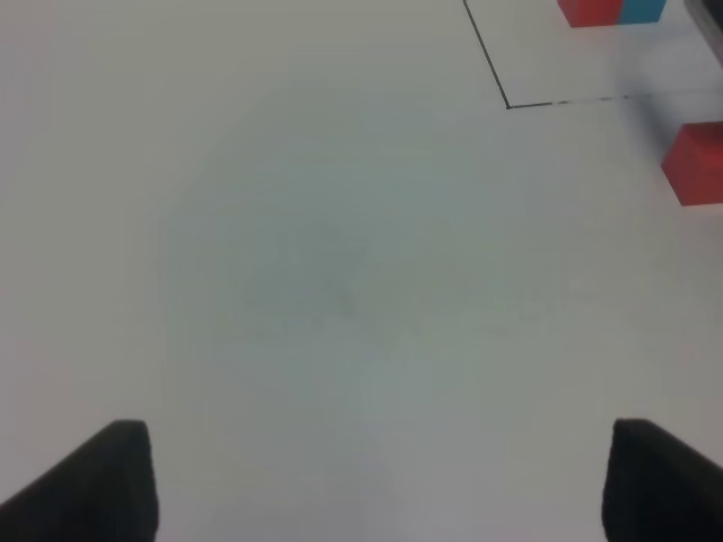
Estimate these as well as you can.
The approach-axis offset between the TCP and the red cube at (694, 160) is 347 mm.
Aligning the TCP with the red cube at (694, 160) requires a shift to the right.
